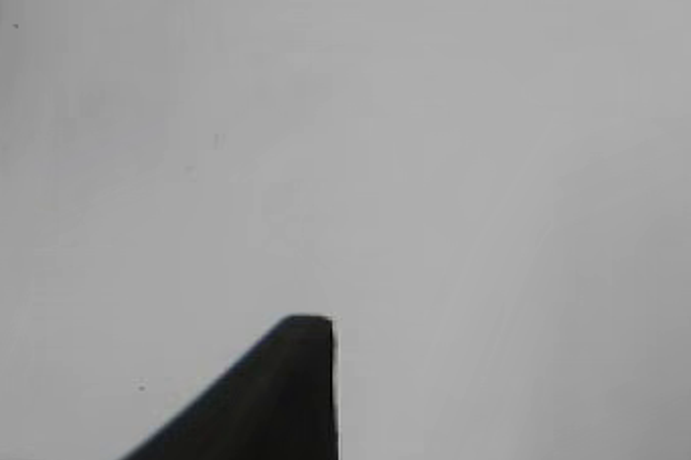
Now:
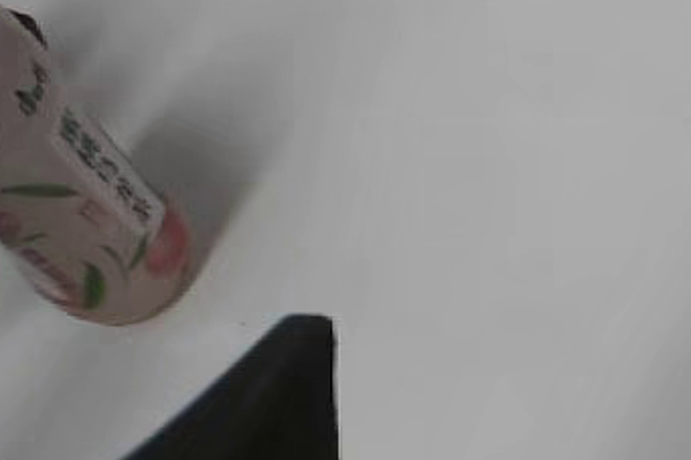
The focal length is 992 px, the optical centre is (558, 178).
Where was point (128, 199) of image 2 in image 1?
out of view
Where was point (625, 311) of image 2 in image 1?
[365, 63]
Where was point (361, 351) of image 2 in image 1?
[105, 165]
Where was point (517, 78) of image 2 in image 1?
out of view
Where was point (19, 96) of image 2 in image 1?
out of view
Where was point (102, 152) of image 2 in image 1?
out of view
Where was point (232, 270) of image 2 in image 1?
out of view
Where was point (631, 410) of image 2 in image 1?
[395, 134]
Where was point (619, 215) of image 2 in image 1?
out of view
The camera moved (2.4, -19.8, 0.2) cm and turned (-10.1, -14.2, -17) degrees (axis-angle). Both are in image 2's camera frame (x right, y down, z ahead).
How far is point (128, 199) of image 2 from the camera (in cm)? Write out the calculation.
Same point in image 1: out of view, so can't triangulate
Estimated depth ≈ 38.3 cm
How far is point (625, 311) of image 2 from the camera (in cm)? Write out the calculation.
Same point in image 1: (365, 63)
Lens distortion: small
With the camera's turn undone = (365, 63) rotated by (10.1, 14.2, 17) degrees = (677, -132)
Disparity in y = -132 − 311 = -443 px
Pixels from centre = -132 − 178 = -310 px
Depth = (focal length × move down − pixels from centre × move ahead) / disparity = (992 × (-19.8) − (-310) × 0.2) / (-443) = (-19641.6 − (-62)) / (-443) = -19579.6 / (-443) = 44.2 cm
